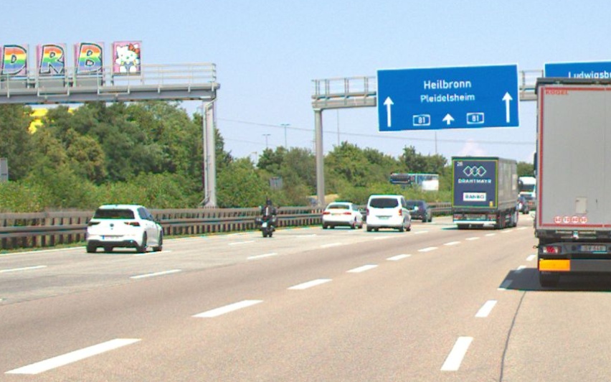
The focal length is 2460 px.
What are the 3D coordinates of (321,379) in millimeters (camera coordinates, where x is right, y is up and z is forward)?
(148, -1717, 22589)

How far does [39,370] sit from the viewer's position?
23.2 metres

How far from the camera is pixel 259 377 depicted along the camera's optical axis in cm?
2272

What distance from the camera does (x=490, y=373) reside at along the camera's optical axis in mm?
23336

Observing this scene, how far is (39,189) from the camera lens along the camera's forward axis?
79.2m

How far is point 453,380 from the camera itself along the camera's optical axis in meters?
22.4

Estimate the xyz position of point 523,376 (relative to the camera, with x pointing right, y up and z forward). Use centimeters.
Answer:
(205, -172, 2292)

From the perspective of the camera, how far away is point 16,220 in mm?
74475

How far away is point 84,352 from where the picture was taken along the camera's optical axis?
2614cm

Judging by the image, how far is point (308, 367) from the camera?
2393 centimetres

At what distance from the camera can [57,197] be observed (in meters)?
79.3
